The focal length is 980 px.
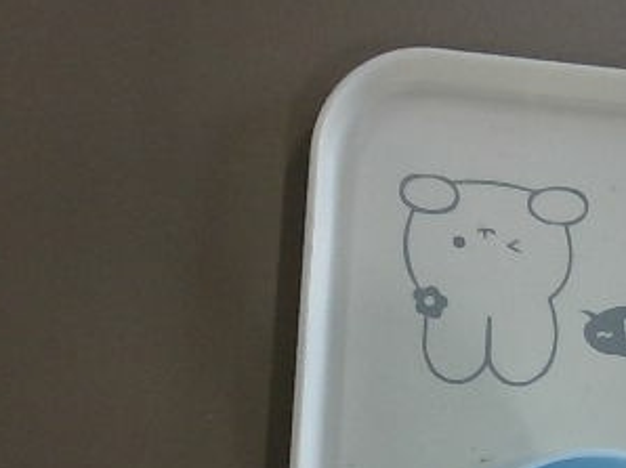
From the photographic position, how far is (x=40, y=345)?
28.5cm

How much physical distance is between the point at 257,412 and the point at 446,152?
0.099m

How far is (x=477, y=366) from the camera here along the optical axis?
0.295m

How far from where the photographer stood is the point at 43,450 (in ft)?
0.920

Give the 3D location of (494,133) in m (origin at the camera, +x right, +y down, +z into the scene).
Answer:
(0.057, -0.032, 0.308)

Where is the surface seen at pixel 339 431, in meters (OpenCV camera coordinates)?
(0.008, 0.059, 0.288)

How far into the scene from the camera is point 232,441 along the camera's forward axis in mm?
286

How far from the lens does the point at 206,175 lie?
298mm

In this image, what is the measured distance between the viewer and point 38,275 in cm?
28.8

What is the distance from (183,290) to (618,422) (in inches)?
5.47

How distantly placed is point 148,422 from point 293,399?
4.3 cm

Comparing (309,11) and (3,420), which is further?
(309,11)

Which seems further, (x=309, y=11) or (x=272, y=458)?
(x=309, y=11)

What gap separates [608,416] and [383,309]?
0.077 m

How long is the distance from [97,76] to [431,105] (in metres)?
0.103

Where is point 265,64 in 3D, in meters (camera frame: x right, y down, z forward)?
(-0.015, -0.053, 0.306)

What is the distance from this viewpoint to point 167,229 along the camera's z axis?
11.59 inches

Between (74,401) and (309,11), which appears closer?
(74,401)

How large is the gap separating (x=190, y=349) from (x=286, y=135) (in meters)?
0.072

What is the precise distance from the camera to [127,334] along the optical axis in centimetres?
28.8

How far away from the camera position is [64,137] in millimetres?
296
